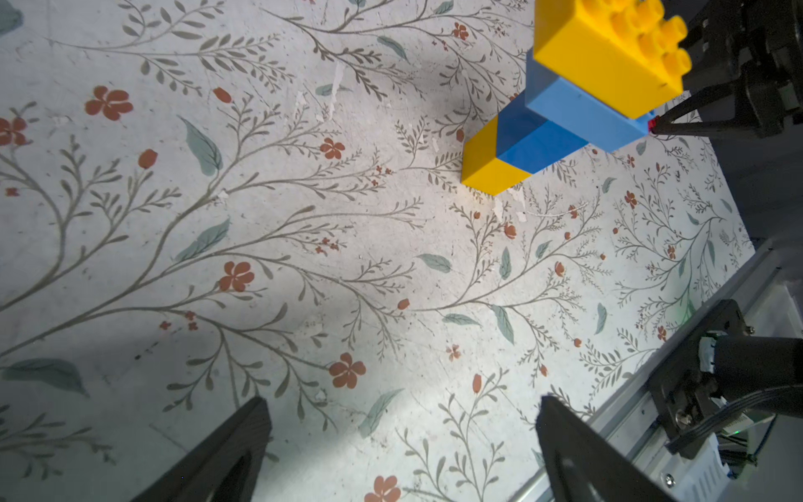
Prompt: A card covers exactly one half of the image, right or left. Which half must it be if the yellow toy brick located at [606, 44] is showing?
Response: Left

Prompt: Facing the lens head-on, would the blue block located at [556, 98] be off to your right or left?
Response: Left

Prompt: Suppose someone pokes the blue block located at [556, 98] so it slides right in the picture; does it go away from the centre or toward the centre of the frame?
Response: Away from the centre

